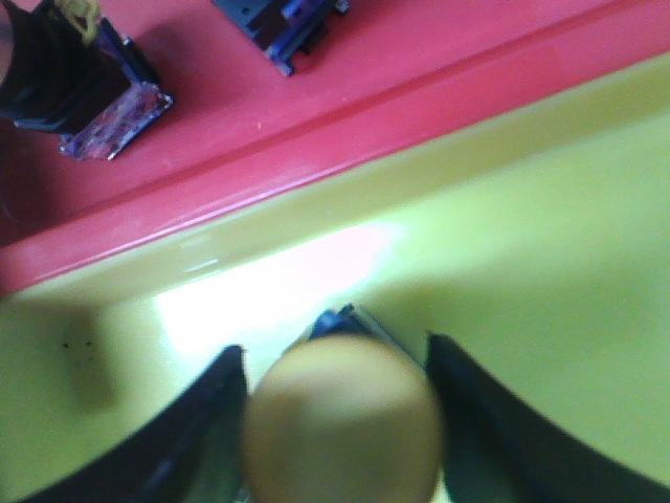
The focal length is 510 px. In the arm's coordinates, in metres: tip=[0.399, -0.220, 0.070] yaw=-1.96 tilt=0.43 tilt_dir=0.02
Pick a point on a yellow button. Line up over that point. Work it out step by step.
Yellow button: at (342, 424)
Where the gripper would land: (344, 381)
Gap right in the picture ≈ 0.004 m
Gap up in the picture ≈ -0.001 m
Picture right, in the arm's axes = (cos(yaw), sin(yaw)) = (cos(-1.96), sin(-1.96)) = (-0.379, -0.925)
Picture up, in the arm's axes = (-sin(yaw), cos(yaw)) = (0.925, -0.379)
Move = gap right × picture right + gap up × picture up = 0.004 × (-0.379, -0.925) + (-0.001) × (0.925, -0.379) = (-0.002, -0.003) m
Target = tip + move = (0.399, -0.220) + (-0.002, -0.003) = (0.397, -0.223) m
Length of the move = √((-0.002)² + (-0.003)²) = 0.004 m
Lined up before moving (within 0.02 m)? 0.004 < 0.02, so yes
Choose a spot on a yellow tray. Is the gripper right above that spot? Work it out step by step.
Yellow tray: at (544, 272)
Where the gripper would land: (344, 381)
Gap right in the picture ≈ 0.053 m
Gap up in the picture ≈ 0.022 m
Picture right, in the arm's axes = (cos(yaw), sin(yaw)) = (cos(-1.96), sin(-1.96)) = (-0.379, -0.925)
Picture up, in the arm's axes = (-sin(yaw), cos(yaw)) = (0.925, -0.379)
Move = gap right × picture right + gap up × picture up = 0.053 × (-0.379, -0.925) + 0.022 × (0.925, -0.379) = (0.000, -0.057) m
Target = tip + move = (0.399, -0.220) + (0.000, -0.057) = (0.399, -0.277) m
Length of the move = √(0.000² + (-0.057)²) = 0.057 m
Lined up (within 0.02 m)? 0.057 ≥ 0.02, so no
